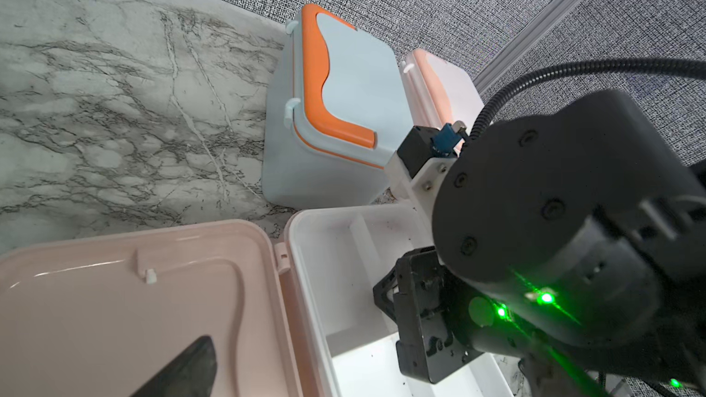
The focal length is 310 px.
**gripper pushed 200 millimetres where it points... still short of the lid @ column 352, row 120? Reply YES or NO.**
YES

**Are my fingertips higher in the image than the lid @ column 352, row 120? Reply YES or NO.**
NO

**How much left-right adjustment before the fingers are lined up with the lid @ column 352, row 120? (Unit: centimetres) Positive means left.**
+1.1

